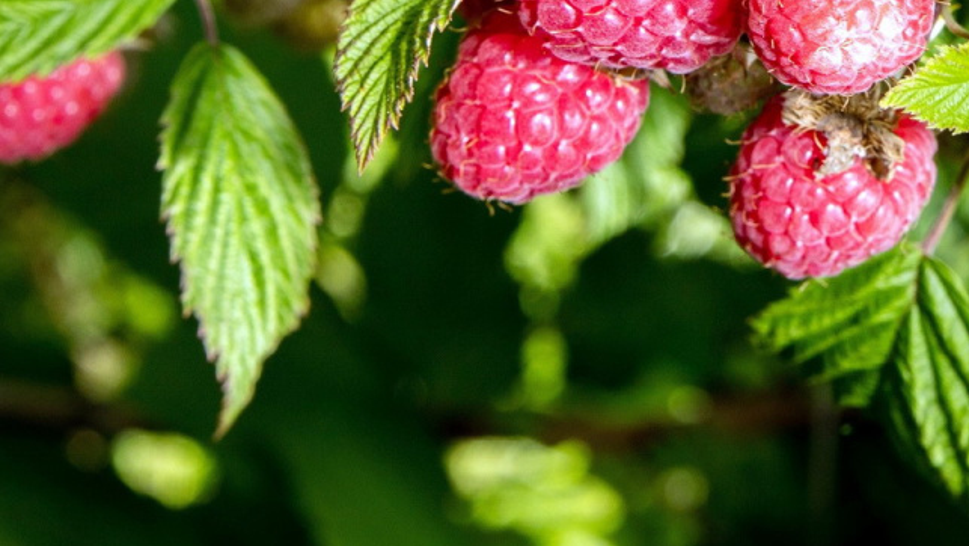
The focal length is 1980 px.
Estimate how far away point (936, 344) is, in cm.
18.0
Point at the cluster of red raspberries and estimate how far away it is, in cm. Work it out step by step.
Location: (715, 18)
Endpoints: (478, 24), (917, 59)
Size in the image = sqrt((917 - 478)^2 + (59 - 24)^2) = 440 px
Real size ≈ 3.5 cm
Depth = focal length * real size / size in the image = 1980 * 3.5 / 440 = 15.8 cm
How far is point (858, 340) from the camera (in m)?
0.18
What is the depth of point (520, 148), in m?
0.16
